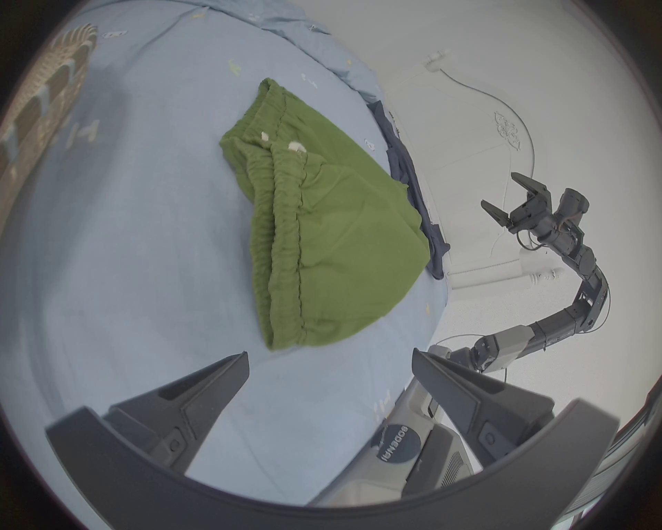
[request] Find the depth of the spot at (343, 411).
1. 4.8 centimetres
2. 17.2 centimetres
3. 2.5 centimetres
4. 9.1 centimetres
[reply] 2
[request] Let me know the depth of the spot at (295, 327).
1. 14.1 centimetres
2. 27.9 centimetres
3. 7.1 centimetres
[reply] 1
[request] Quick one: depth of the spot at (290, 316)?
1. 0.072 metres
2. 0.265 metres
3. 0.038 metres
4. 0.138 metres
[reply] 4
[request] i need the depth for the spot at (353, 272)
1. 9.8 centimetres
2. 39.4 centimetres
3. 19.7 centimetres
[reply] 3
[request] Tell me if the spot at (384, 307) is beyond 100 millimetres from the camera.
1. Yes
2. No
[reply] 1
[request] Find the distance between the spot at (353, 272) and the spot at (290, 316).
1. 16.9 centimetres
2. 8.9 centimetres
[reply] 2
